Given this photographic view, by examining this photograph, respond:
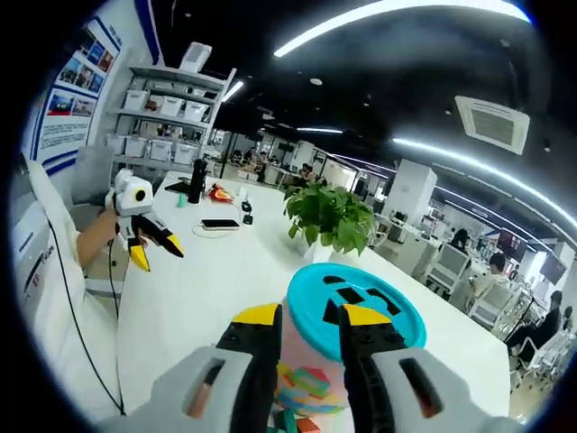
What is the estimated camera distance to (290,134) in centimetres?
586.0

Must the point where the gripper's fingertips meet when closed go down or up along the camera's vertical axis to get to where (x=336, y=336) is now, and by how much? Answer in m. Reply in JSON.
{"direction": "down", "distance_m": 0.057}

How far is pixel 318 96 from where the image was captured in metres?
3.371

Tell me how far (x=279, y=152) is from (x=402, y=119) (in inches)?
171.25

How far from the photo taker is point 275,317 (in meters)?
0.086

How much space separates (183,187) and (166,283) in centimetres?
87.9

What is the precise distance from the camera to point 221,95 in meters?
1.690

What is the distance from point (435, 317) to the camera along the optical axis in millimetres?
561

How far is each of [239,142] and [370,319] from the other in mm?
7234

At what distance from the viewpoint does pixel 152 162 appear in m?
1.574

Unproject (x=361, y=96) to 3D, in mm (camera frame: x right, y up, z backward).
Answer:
(1029, 2197, -2745)

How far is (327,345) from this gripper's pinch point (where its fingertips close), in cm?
6.2

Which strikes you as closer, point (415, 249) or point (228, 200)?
point (228, 200)

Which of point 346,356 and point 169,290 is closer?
point 346,356

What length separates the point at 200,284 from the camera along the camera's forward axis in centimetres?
40.2

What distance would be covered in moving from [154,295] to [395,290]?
0.487m

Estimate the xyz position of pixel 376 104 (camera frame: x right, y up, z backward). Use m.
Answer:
(1.302, 2.094, -2.773)

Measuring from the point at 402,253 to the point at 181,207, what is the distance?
10.473ft

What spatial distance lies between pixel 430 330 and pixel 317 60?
324.9cm

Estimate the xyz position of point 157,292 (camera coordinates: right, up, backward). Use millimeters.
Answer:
(-329, -162, -306)

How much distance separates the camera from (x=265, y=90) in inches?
147.93

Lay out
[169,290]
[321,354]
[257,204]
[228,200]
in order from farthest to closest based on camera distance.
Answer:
[257,204]
[228,200]
[169,290]
[321,354]

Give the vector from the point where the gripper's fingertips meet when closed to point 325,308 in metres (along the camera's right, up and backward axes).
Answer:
(0.014, -0.045, -0.072)

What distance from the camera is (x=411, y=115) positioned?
2.538 meters

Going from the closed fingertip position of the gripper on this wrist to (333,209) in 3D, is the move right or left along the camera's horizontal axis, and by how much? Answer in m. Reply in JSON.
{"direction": "right", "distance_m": 0.086}

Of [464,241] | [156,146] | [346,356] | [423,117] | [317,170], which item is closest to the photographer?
[346,356]

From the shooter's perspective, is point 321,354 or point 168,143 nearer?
point 321,354
